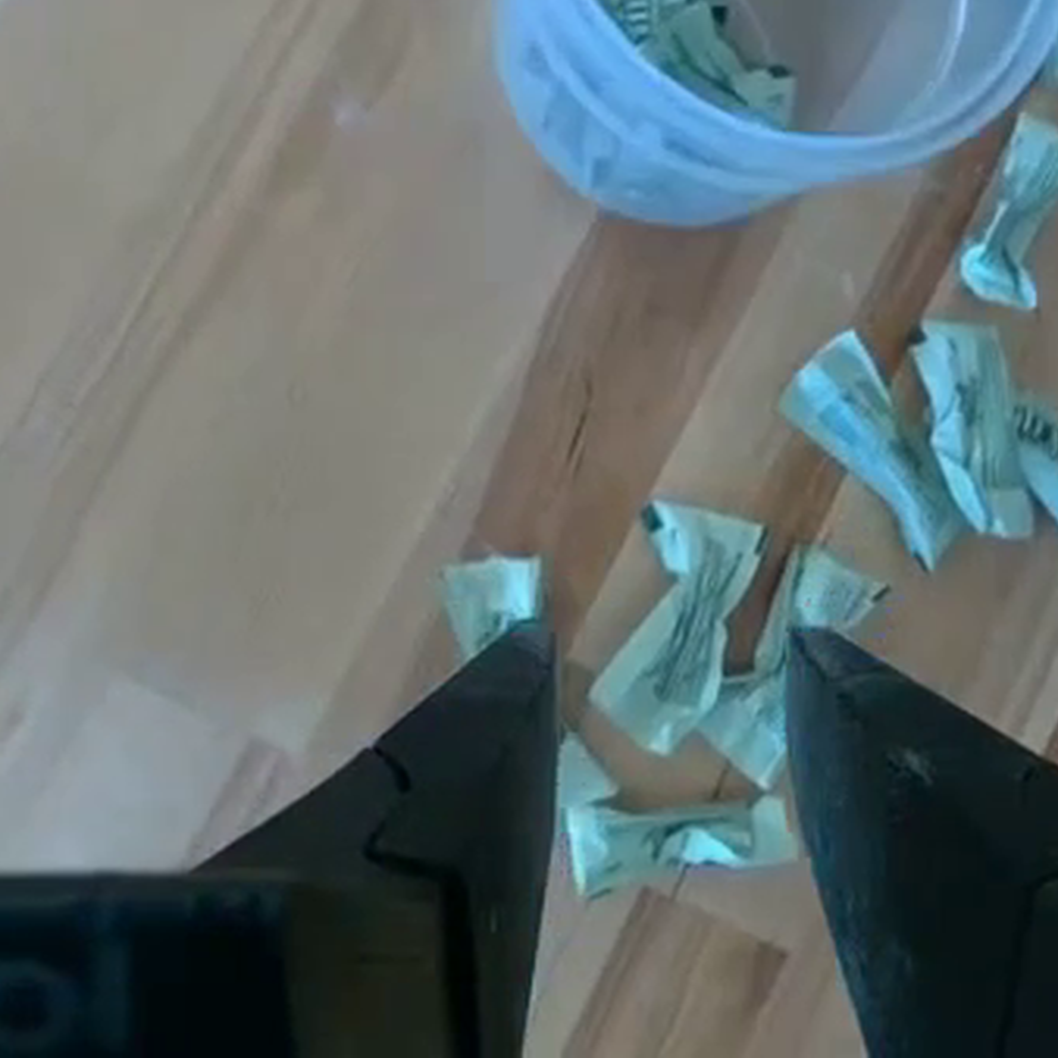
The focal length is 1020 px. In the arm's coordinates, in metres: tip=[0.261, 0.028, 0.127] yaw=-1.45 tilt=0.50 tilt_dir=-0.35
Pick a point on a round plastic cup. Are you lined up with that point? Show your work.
Round plastic cup: pixel (909, 20)
Where the gripper would land: (502, 637)
Error right in the image ~ 0.107 m
Error up in the image ~ 0.163 m
Image right, in the arm's axes = (cos(yaw), sin(yaw)) = (cos(-1.45), sin(-1.45)) = (0.121, -0.993)
Image up, in the arm's axes = (-sin(yaw), cos(yaw)) = (0.993, 0.121)
Move = error right * image right + error up * image up = 0.107 * (0.121, -0.993) + 0.163 * (0.993, 0.121) = (0.175, -0.087) m
New position = tip + move = (0.261, 0.028) + (0.175, -0.087) = (0.436, -0.059) m
Length of the move = sqrt(0.175**2 + (-0.087)**2) = 0.195 m
Lined up (within 0.02 m)? 0.195 >= 0.02, so no
